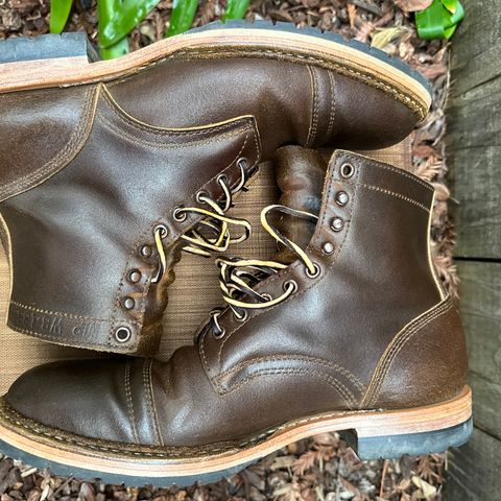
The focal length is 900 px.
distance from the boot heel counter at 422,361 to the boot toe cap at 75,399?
~8.7 inches
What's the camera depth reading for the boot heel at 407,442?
~22.7 inches
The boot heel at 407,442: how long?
~3.0 inches
